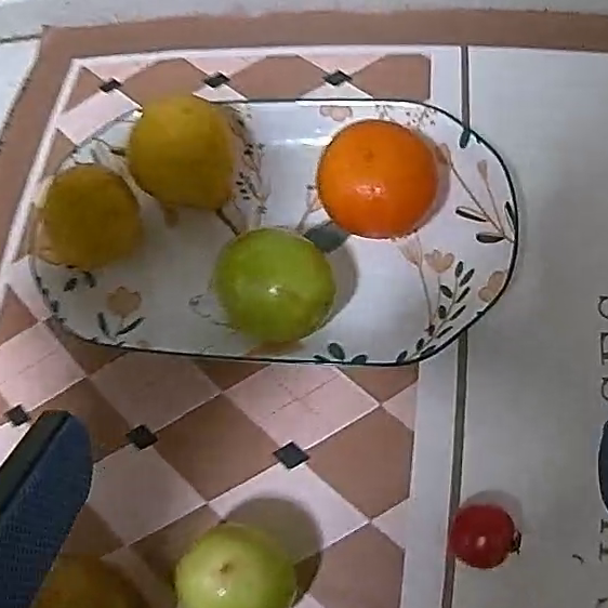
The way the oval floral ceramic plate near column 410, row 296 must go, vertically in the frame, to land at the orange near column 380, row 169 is up.
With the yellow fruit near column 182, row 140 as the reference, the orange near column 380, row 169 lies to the right in the picture.
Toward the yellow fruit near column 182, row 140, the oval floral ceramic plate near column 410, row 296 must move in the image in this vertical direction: up.
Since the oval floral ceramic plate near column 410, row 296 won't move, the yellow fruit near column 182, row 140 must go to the right in the image to meet it.
